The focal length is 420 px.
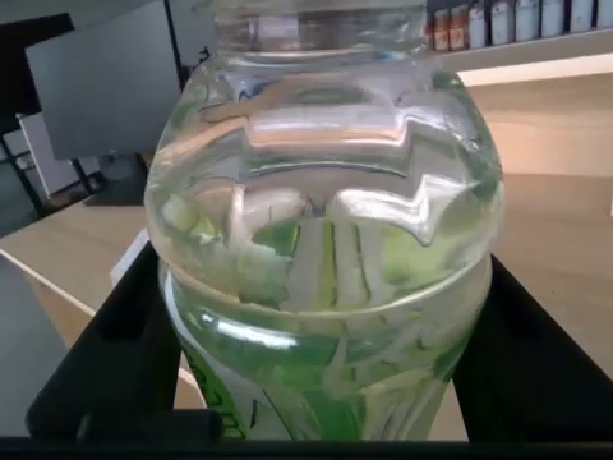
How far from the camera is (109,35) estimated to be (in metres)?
0.864

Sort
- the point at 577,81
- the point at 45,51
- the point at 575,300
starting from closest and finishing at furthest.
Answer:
1. the point at 575,300
2. the point at 577,81
3. the point at 45,51

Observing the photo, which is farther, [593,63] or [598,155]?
[598,155]

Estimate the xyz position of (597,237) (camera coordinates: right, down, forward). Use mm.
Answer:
(303, 7, 457)

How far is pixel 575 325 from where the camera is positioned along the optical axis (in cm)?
36.4

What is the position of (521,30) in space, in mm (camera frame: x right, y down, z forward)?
(804, -751, 1616)

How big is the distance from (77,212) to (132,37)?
474mm

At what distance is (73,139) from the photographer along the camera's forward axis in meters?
1.066

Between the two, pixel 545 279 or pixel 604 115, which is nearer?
pixel 545 279

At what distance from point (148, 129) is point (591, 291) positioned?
844 mm

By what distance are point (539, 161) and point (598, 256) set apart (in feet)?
0.676

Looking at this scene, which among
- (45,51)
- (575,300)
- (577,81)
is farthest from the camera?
(45,51)

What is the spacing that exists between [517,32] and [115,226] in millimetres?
1605

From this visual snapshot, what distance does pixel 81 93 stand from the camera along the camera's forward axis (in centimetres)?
98.0

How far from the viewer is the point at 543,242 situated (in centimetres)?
47.0

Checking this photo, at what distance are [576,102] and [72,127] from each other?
1.081 m

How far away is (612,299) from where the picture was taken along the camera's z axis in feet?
1.246

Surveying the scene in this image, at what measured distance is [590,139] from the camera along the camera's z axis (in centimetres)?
54.5

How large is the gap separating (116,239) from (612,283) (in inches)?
30.42

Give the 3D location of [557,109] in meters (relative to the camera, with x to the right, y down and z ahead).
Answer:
(0.316, -0.153, 0.548)

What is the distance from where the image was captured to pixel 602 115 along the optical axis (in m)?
0.523

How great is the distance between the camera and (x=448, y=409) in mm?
309
